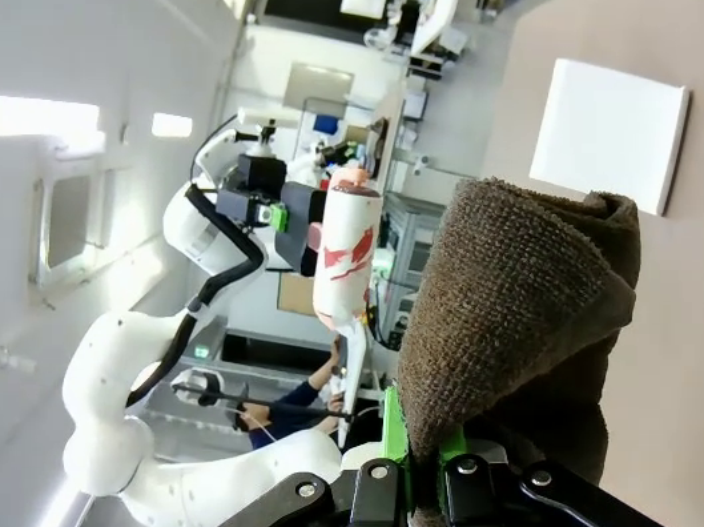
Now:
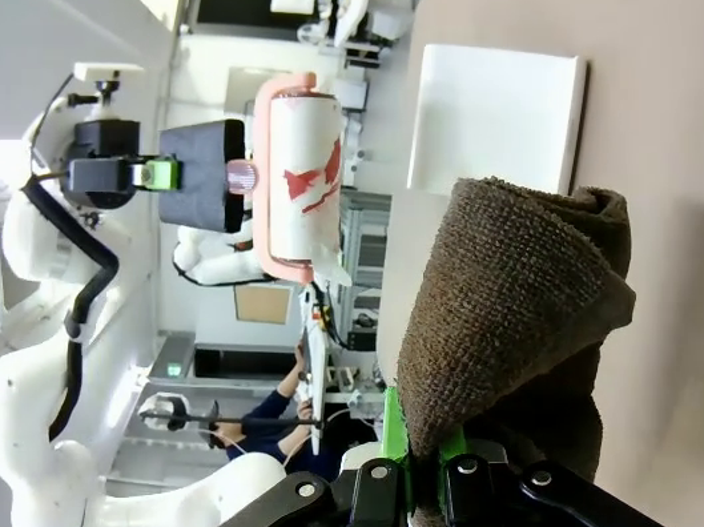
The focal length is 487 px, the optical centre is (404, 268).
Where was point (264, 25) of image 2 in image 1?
[331, 25]
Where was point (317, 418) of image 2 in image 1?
[347, 411]
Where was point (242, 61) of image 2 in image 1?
[306, 58]
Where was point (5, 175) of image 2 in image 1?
[67, 135]
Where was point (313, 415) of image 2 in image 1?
[343, 409]
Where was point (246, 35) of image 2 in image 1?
[313, 32]
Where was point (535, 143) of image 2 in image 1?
[643, 155]
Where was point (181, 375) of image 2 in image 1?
[209, 358]
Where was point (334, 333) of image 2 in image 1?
[376, 331]
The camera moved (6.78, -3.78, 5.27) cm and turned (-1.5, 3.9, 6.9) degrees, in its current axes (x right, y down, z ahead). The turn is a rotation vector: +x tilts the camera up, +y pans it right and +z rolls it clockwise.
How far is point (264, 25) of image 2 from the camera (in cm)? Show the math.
Same point in image 1: (331, 25)
Lens distortion: too large to triangulate
Depth ≈ 523.0 cm
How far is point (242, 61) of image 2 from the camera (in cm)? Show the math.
Same point in image 1: (306, 58)
Lens distortion: too large to triangulate
Depth ≈ 523.4 cm
